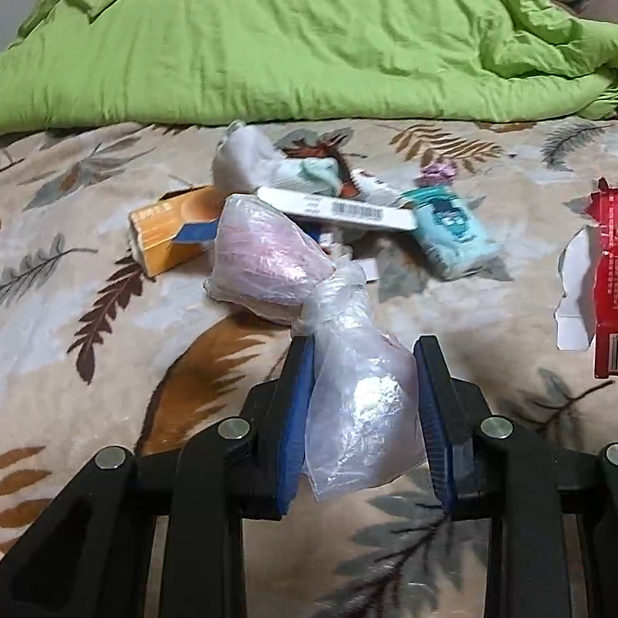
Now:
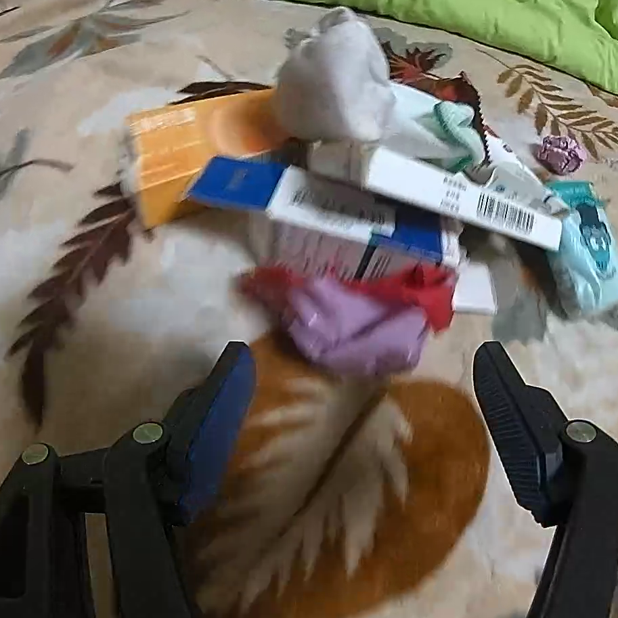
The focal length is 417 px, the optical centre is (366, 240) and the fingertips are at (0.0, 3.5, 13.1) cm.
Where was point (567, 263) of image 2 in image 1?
[430, 240]
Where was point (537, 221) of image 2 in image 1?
[386, 212]
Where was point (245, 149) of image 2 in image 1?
[203, 218]
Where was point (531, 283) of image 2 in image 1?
[411, 262]
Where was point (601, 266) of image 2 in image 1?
[457, 234]
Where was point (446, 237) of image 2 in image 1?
[324, 235]
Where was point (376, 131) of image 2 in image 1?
[268, 185]
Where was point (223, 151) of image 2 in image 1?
[189, 221]
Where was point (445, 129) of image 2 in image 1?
[307, 173]
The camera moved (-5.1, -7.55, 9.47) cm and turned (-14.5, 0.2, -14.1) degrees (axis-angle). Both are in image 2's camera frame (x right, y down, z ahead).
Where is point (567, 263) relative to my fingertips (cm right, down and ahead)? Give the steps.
Same point in image 1: (430, 240)
Lens distortion: too large to triangulate
Estimated depth ≈ 19.5 cm
Right of the camera ≈ 10.3 cm
Down from the camera ≈ 1.2 cm
Offset = (right, down, depth) - fingertips = (10.3, 1.2, 19.5) - (0.0, 3.5, 13.1) = (10.3, -2.3, 6.4) cm
Between the fingers? no
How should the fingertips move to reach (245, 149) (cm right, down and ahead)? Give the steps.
Same point in image 1: (203, 218)
Lens distortion: small
Without the rotation = (203, 218) rotated by (14.5, -0.2, 14.1) degrees = (216, 67)
Shift in y = 67 - 149 = -82 px
Pixels from centre = 67 - 240 = -173 px
Depth = (focal length · move down - pixels from centre · move ahead) / shift = (417 · (-7.55) - (-173) · 9.47) / (-82) = (-3148.35 - (-1638.31)) / (-82) = -1510.04 / (-82) = 18.4 cm
Right of the camera ≈ -5.6 cm
Down from the camera ≈ -4.2 cm
Offset = (right, down, depth) - fingertips = (-5.6, -4.2, 18.4) - (0.0, 3.5, 13.1) = (-5.6, -7.7, 5.3) cm
Between the fingers? no
